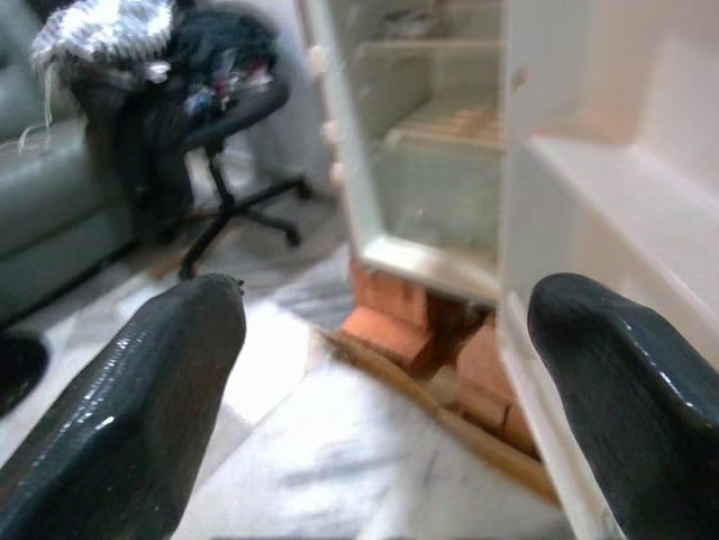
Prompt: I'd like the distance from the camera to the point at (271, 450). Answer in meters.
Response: 0.923

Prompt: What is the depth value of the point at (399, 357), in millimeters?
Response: 976

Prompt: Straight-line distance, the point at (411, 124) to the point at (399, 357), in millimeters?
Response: 474

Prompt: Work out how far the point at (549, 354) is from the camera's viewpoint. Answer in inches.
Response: 3.7

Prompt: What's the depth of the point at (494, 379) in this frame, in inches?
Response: 30.7

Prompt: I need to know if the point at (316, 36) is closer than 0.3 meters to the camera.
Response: no

